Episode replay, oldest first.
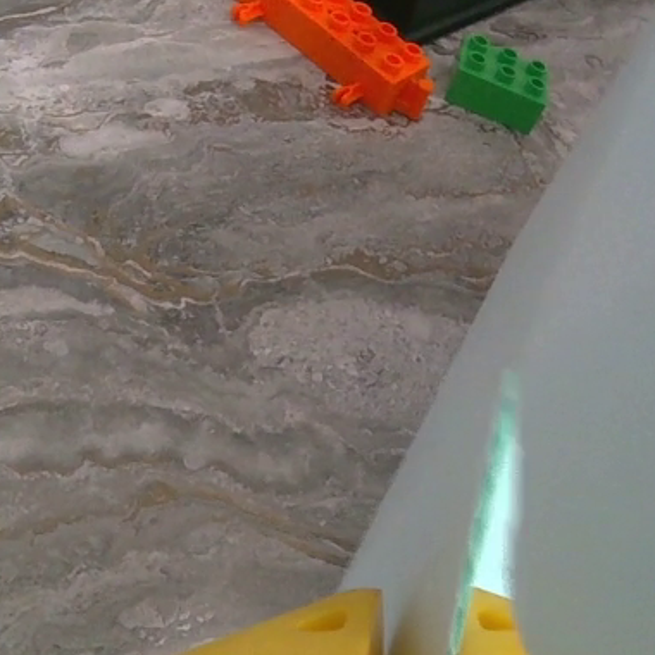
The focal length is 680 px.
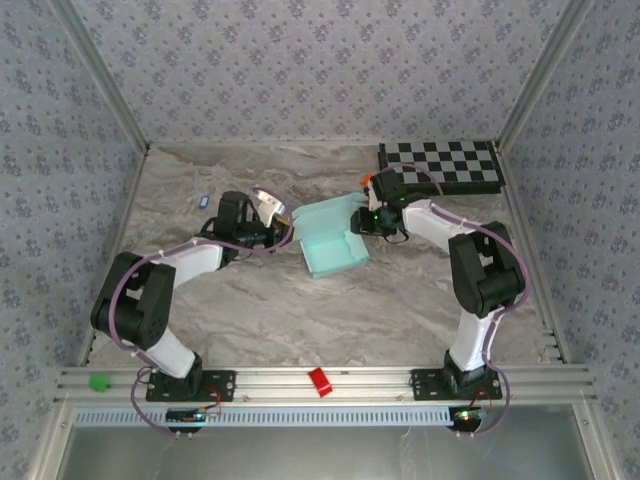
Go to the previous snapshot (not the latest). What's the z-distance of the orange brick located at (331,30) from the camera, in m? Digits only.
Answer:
0.307
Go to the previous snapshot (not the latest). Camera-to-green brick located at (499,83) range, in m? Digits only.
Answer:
0.328
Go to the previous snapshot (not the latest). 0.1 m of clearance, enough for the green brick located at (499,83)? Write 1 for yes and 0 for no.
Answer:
1
